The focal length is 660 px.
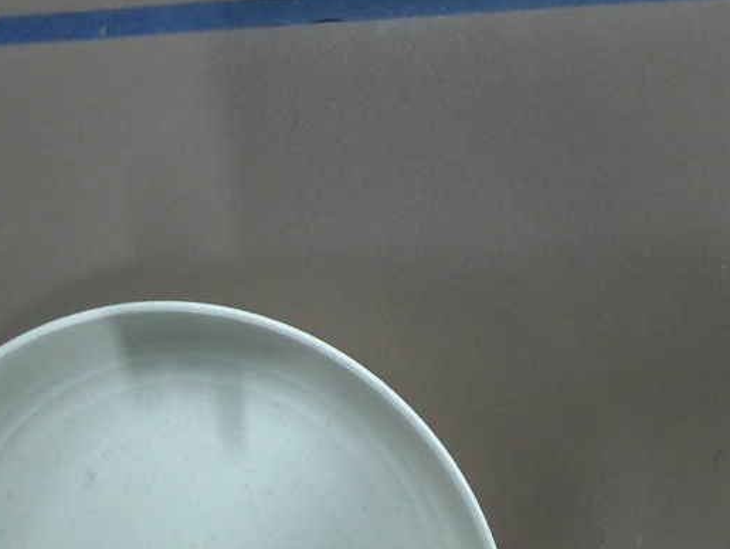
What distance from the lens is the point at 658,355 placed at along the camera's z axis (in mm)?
213

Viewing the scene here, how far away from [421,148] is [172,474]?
0.137 m

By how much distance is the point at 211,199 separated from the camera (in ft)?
0.720

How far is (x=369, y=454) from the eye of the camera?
0.695 ft

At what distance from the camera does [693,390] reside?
21.3cm

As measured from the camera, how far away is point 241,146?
0.716ft

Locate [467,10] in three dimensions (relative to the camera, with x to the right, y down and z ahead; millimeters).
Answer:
(33, -86, 213)

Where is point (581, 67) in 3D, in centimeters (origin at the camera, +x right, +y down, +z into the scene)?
(7.0, -6.7, 21.1)

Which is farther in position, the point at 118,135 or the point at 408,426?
the point at 118,135

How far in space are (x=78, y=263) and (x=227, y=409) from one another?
0.236 ft

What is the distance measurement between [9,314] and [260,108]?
11.2cm

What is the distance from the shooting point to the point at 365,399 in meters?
0.205

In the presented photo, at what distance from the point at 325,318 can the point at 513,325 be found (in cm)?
6.2

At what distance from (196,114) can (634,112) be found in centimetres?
14.4

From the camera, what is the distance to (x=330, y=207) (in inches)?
8.55

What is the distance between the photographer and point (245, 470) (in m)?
0.219

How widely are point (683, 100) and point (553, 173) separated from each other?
0.154 ft

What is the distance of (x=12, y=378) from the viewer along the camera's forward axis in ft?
0.666

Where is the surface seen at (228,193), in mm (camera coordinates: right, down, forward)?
(-46, -27, 219)
